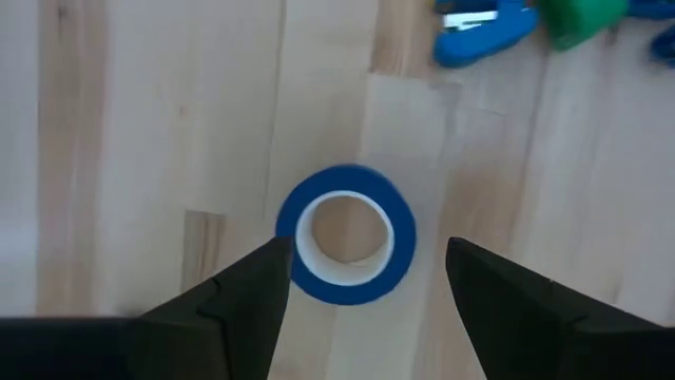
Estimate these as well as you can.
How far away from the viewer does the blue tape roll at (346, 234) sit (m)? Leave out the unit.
0.172
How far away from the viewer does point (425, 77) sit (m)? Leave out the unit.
0.158
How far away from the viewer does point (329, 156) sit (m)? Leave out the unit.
0.168
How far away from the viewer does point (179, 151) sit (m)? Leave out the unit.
0.178
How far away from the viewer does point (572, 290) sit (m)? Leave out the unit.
0.070
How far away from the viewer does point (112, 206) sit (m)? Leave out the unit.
0.187
